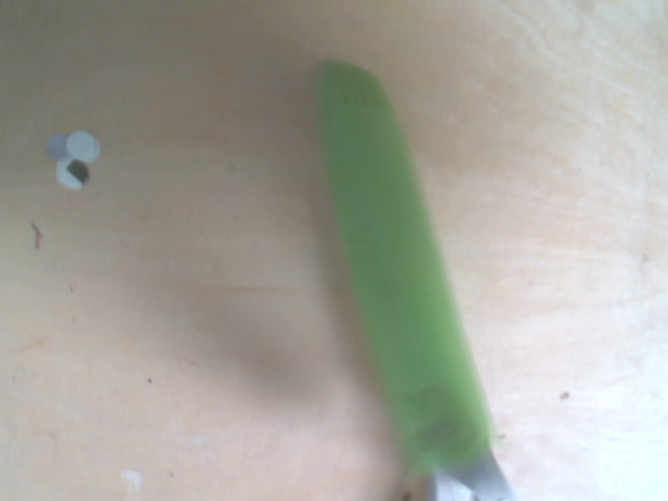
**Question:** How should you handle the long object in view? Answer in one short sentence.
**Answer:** Grip it by the green part and keep clear of the metal end, which could be sharp.

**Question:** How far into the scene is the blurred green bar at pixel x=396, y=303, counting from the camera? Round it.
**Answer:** Roughly 0.18m.

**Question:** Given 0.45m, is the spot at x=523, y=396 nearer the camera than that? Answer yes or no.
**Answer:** yes

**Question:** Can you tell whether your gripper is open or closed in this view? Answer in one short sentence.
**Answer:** No, I can't clearly make out the gripper's jaws, so I can't tell.

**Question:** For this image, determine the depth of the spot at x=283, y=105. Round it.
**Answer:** Close to 0.18m.

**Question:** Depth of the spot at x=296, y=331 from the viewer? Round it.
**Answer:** I'd say 0.18m.

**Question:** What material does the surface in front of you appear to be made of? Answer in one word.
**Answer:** Wood

